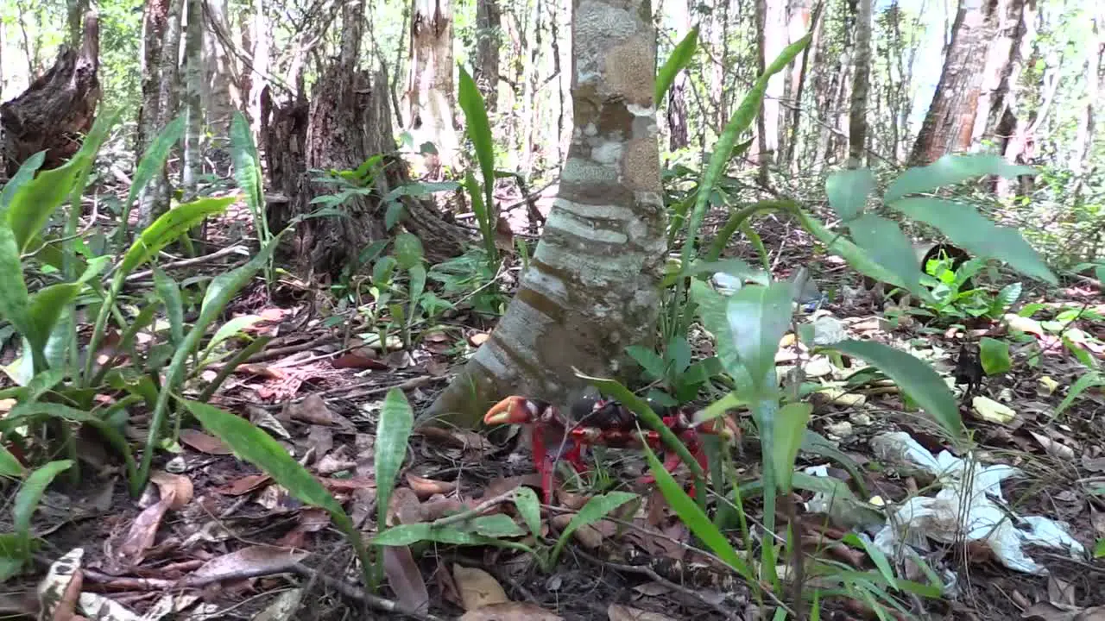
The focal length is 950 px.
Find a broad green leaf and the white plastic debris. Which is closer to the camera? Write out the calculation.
Broad green leaf: pixel (729, 141), depth ≈ 91.1 cm
White plastic debris: pixel (965, 510), depth ≈ 81.1 cm
Comparison: 81.1 < 91.1
Answer: white plastic debris
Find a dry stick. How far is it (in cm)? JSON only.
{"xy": [190, 262], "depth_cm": 133.0}
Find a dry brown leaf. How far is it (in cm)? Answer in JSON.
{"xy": [244, 564], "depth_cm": 72.8}
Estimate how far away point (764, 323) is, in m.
0.562
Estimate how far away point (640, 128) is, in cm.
101.0
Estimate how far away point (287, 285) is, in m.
1.442
